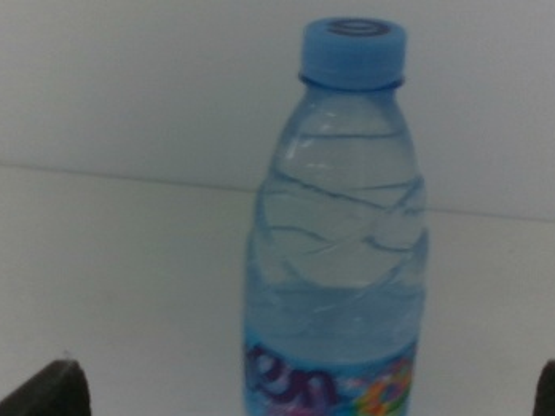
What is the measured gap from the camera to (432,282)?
1.353 ft

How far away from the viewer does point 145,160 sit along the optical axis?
1.721 feet

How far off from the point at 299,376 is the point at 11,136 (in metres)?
0.37

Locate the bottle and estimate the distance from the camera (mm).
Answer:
(338, 255), 231 mm

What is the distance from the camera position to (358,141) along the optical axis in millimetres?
225

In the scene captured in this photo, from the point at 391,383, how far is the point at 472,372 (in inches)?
4.10

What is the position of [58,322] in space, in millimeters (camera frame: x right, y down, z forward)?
(-111, 58, 363)

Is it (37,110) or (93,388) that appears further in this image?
(37,110)

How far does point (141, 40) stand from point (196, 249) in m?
0.15

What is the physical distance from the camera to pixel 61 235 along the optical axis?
44.6cm

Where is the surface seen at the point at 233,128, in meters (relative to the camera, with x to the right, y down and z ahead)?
(-0.030, -0.055, 0.500)

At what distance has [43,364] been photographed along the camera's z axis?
336 millimetres

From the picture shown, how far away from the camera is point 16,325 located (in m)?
0.36

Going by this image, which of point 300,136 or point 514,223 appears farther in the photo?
point 514,223

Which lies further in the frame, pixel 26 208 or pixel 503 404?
pixel 26 208

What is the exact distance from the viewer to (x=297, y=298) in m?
0.24

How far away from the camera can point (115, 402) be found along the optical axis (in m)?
0.32
